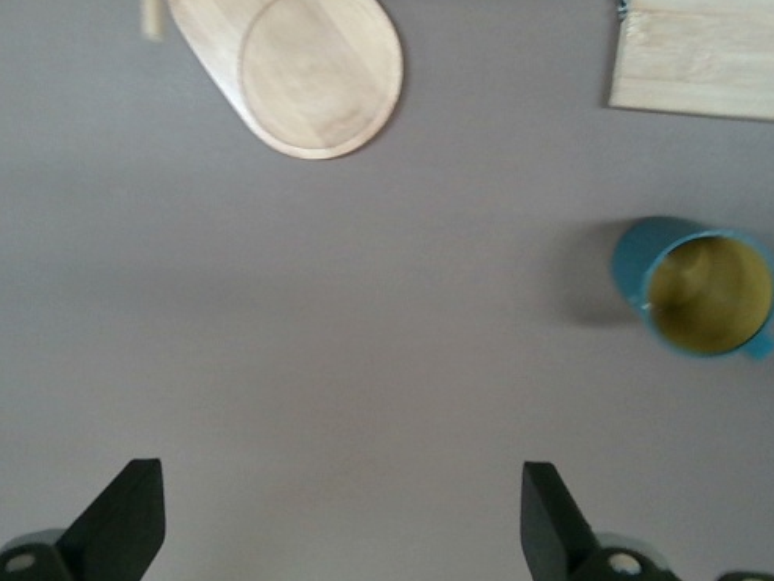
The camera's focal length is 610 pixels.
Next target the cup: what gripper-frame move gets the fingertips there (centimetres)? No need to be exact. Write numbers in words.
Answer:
right by twenty-five centimetres; up by two centimetres; forward by thirty centimetres
